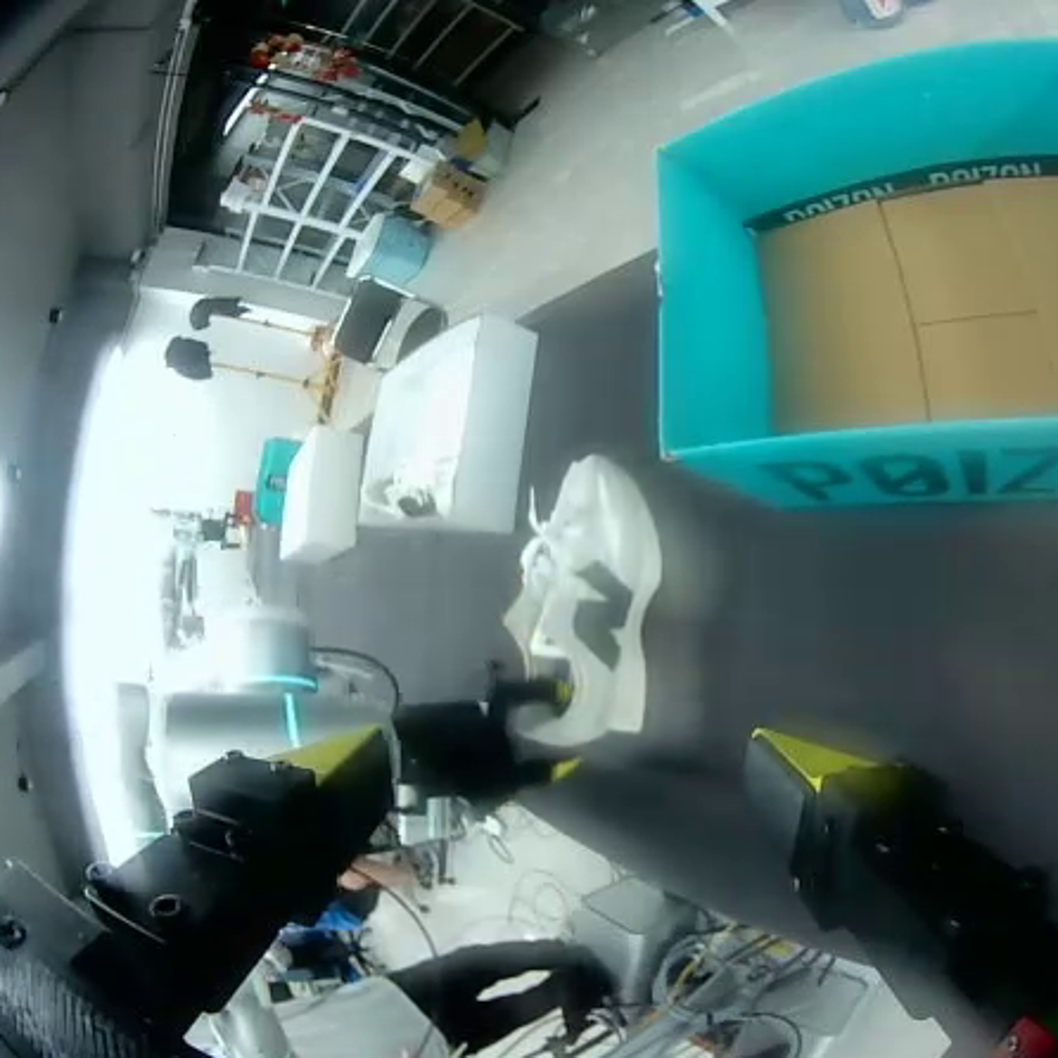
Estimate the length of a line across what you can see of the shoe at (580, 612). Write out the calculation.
Real size ≈ 28.3 cm
Edges: (564, 746), (599, 456)
Apparent size = √((599 − 564)² + (746 − 456)²) = 292 px
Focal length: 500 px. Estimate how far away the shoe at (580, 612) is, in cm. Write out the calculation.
Distance from the camera = focal length × real size / apparent size = 500 × 28.3 / 292 = 48.5 cm
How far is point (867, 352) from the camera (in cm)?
33.0
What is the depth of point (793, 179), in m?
0.32
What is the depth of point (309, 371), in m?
4.06
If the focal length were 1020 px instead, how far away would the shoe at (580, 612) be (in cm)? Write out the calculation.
Distance from the camera = focal length × real size / apparent size = 1020 × 28.3 / 292 = 98.9 cm
